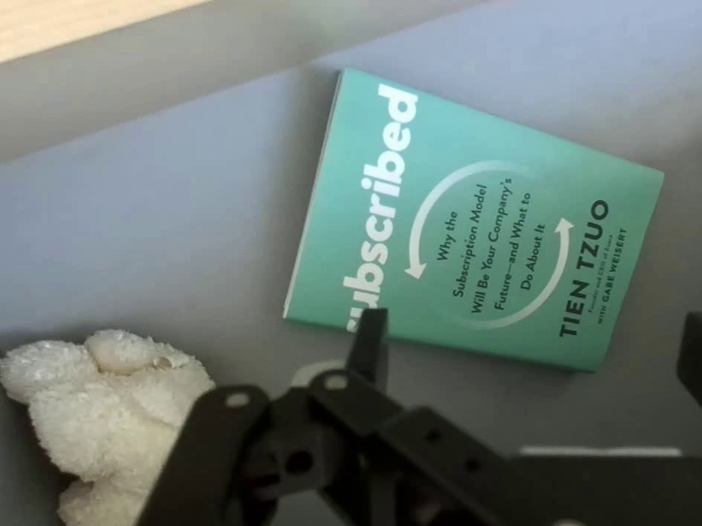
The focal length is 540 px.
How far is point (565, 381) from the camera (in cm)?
45.0
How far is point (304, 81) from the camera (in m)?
0.335
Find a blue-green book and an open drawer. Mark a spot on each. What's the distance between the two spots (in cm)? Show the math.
Blue-green book: pixel (472, 223), depth ≈ 36.5 cm
Open drawer: pixel (176, 223), depth ≈ 33.2 cm
Gap in the image plane ≈ 18.3 cm
Depth gap = 36.5 - 33.2 = 3.3 cm
Total distance = sqrt(gap in the image plane^2 + depth gap^2) = sqrt(18.3^2 + 3.3^2) = 18.6 cm
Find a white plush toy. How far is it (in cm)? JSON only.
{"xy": [117, 415], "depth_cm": 28.2}
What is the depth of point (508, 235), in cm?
37.4
